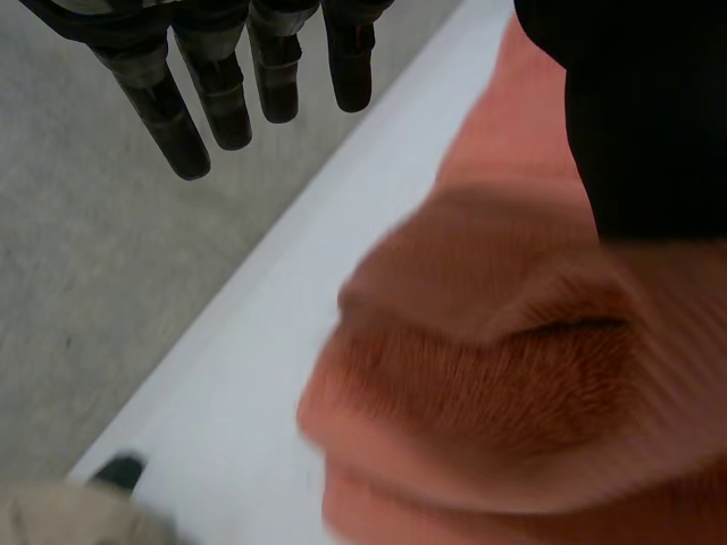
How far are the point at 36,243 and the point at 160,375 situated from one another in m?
0.209

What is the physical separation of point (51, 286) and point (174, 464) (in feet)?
1.142

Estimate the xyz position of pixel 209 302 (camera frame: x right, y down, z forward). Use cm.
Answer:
(-21.1, 3.6, 60.7)

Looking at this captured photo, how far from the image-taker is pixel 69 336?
0.535 m

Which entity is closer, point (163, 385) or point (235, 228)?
point (163, 385)

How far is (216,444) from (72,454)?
39.3cm

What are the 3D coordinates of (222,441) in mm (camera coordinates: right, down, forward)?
(-89, 103, 276)

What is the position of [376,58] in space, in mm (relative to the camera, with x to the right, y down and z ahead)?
(19, -346, 705)

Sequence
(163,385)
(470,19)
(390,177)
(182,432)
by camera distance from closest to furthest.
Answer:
(182,432) < (390,177) < (163,385) < (470,19)

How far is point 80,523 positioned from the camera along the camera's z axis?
241 mm

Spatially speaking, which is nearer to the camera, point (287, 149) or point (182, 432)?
point (182, 432)

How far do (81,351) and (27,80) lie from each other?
32.0cm

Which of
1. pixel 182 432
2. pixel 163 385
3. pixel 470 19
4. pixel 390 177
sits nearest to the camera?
pixel 182 432

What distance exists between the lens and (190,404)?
36.4 cm

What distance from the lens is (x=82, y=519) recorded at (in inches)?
9.54

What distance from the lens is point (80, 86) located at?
20.68 inches

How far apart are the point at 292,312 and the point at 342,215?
11.7 centimetres

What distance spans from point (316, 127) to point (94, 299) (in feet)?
1.248

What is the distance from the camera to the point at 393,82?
719 millimetres

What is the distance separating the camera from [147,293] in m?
0.572

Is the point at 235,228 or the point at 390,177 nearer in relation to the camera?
the point at 390,177

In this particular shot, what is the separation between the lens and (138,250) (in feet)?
1.851

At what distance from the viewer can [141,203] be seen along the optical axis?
0.562 meters
